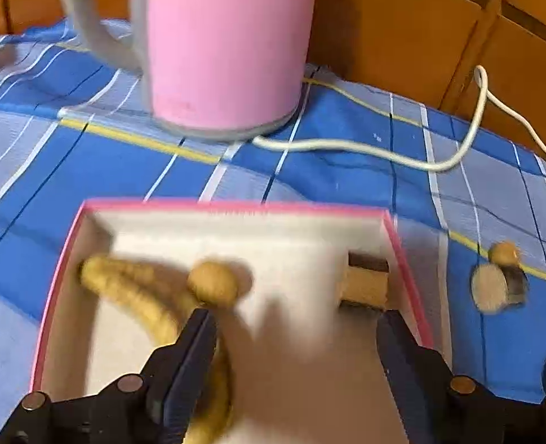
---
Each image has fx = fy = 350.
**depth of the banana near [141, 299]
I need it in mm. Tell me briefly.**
It's roughly 154 millimeters from the lens.

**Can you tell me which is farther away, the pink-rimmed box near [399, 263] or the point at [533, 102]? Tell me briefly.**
The more distant is the point at [533, 102].

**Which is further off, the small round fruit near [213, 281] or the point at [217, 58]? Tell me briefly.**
Farther: the point at [217, 58]

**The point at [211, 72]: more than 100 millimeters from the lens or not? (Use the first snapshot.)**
Yep.

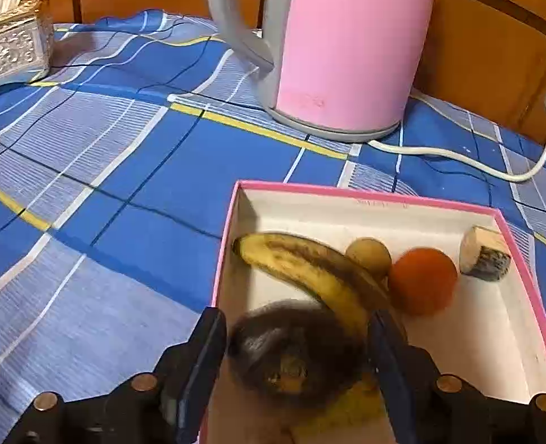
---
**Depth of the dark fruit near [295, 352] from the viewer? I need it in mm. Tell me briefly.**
128 millimeters, roughly.

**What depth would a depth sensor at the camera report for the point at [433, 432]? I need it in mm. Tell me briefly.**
Depth: 60 millimeters.

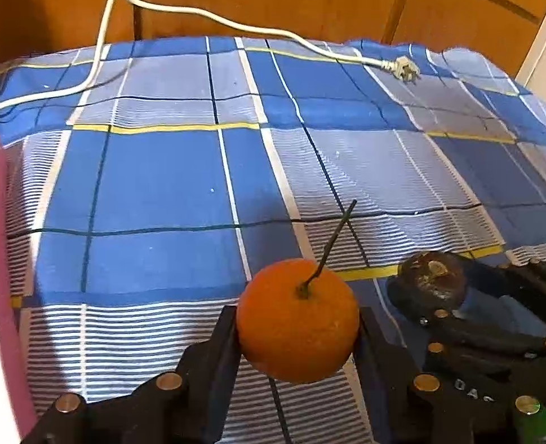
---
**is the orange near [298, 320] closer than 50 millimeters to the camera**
Nope.

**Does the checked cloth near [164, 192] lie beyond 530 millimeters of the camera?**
Nope.

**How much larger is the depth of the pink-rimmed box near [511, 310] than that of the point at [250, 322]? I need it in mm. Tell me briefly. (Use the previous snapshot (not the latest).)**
Close to 43 millimeters.

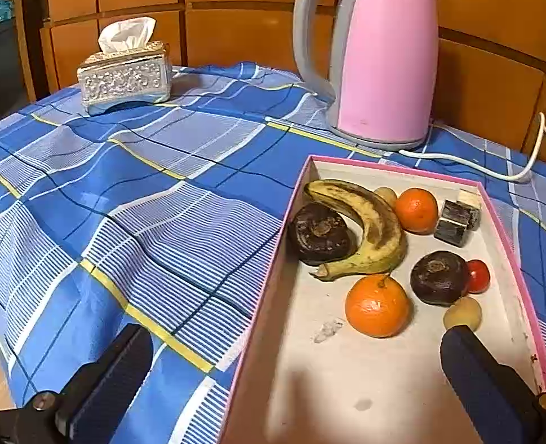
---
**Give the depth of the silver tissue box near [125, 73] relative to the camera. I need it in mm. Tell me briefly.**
The camera is 525 millimeters from the silver tissue box near [125, 73].

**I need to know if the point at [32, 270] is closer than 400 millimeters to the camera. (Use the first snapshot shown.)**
Yep.

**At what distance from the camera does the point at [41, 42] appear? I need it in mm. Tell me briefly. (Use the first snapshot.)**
The depth is 386 millimeters.

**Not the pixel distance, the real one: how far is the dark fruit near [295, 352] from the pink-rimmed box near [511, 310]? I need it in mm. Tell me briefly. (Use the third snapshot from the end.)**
Roughly 157 millimeters in a straight line.

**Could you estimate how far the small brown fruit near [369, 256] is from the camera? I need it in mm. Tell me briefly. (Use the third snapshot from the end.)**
183 millimeters.

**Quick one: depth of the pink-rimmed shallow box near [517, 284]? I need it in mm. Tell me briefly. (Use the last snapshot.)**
About 211 millimeters from the camera.

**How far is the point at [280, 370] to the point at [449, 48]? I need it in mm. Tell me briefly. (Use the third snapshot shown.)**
Looks like 643 millimeters.

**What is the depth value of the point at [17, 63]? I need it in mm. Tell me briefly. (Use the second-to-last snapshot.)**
About 316 millimeters.

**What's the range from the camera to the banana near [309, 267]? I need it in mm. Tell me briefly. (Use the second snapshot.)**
Somewhere near 171 millimeters.

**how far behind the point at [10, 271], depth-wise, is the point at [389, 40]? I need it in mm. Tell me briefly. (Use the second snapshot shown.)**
Roughly 49 millimeters.

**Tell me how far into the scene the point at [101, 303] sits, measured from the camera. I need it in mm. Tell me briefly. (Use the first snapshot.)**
I'd estimate 173 millimeters.

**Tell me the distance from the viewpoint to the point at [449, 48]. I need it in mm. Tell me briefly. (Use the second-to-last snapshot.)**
The point at [449, 48] sits about 519 millimeters away.

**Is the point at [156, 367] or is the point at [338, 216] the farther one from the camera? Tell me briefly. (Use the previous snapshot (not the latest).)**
I think the point at [338, 216].

